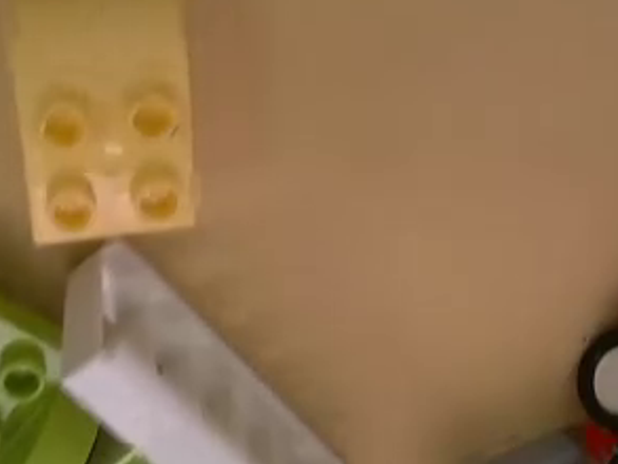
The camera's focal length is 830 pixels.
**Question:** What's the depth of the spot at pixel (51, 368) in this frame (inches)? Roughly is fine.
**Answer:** 7

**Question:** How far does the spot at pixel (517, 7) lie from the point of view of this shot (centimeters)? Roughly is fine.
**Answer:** 19

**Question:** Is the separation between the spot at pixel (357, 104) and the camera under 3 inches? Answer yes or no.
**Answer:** no

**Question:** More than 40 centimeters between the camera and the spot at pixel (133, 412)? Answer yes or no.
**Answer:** no

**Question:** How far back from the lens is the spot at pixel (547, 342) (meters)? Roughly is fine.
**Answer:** 0.23

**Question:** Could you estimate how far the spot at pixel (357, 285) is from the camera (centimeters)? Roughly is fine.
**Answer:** 21

